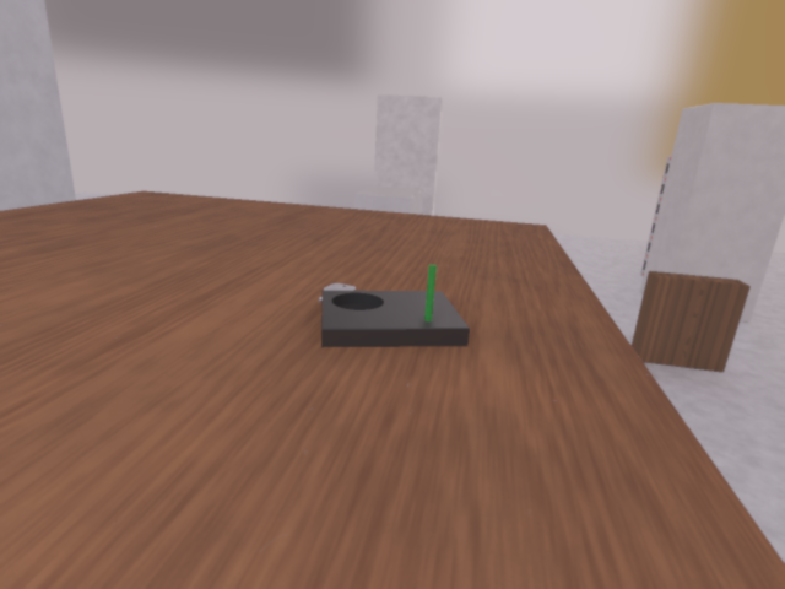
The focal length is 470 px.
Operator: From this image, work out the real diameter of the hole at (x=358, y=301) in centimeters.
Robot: Approx. 3.4 cm
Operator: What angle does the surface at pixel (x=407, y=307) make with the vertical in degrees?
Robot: Approx. 90 deg
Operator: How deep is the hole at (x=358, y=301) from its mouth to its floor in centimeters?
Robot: Approx. 0.8 cm
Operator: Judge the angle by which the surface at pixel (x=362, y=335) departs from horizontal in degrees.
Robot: Approx. 89 deg
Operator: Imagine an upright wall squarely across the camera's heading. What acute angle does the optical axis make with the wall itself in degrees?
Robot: Approx. 71 deg
